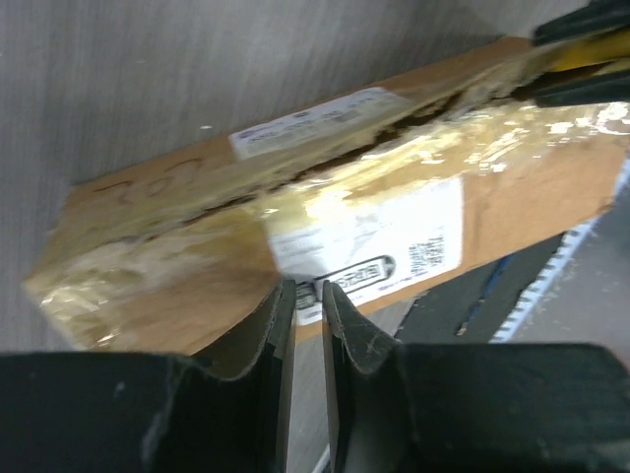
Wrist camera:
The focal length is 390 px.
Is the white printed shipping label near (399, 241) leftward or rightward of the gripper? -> right
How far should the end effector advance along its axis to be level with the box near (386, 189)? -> 0.8 inches
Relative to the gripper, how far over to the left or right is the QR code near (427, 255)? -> right 1.9 inches
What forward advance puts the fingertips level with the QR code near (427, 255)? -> 0.6 inches
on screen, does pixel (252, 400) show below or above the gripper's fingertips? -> below
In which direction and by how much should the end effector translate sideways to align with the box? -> right 1.1 inches
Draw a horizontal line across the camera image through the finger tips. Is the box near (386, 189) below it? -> no
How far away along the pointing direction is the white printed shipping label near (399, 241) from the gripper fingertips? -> 0.5 inches
